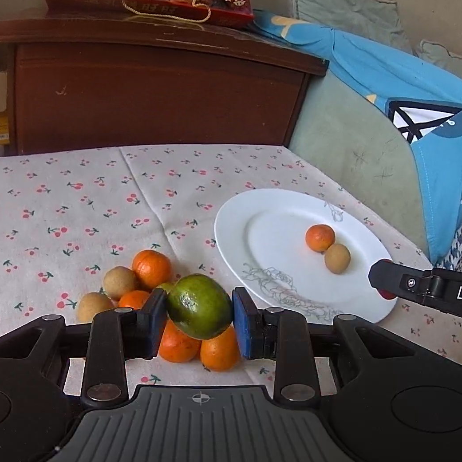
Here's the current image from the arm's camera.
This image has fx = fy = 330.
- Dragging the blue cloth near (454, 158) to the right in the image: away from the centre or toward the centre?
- away from the centre
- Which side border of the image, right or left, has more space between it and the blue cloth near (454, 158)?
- left
